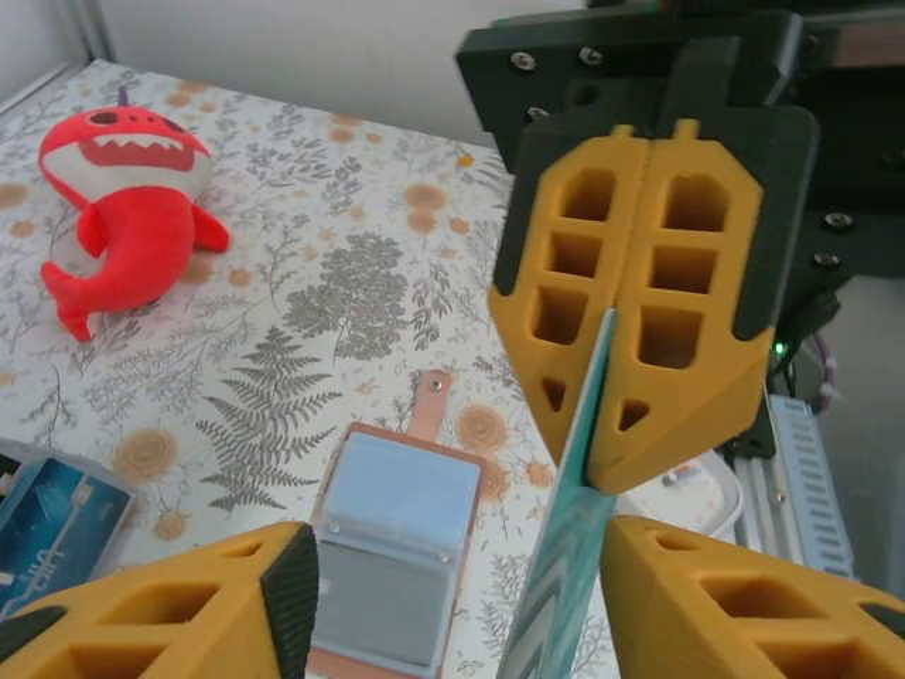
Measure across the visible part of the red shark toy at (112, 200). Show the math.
True size: about 16.2 cm
Endpoints: (65, 121), (166, 289)
Size in pixels = sqrt((166 - 65)^2 + (289 - 121)^2) = 196 px
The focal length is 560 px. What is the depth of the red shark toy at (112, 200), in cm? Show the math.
Depth = focal length * true size / size in pixels = 560 * 16.2 / 196 = 46.3 cm
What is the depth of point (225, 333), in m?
0.453
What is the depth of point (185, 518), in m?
0.358
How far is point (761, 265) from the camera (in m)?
0.092
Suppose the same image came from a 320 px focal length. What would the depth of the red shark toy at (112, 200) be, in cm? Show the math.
Depth = focal length * true size / size in pixels = 320 * 16.2 / 196 = 26.4 cm
